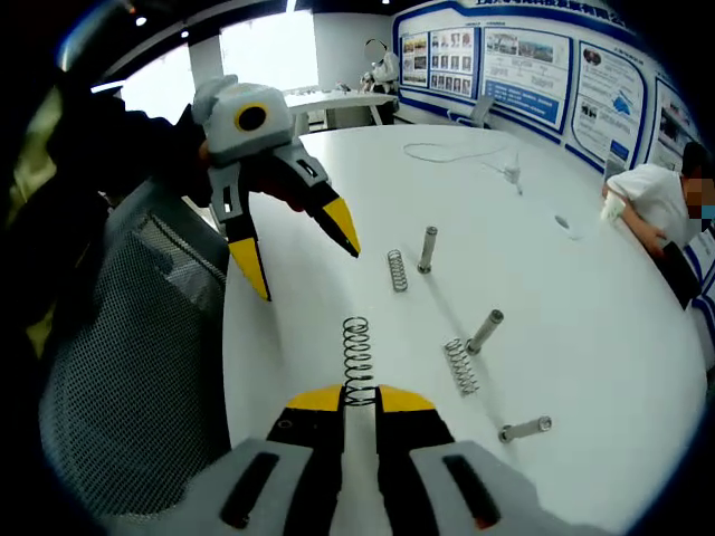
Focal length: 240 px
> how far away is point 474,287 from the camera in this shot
Its depth is about 24.7 cm.
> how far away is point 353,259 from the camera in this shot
Its depth is about 28.1 cm.
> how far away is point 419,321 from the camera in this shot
Its depth is about 22.3 cm.
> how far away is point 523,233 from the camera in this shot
Its depth is about 31.3 cm.
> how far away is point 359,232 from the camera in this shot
Its depth is about 31.5 cm.
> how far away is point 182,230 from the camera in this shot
Its depth is about 24.4 cm.
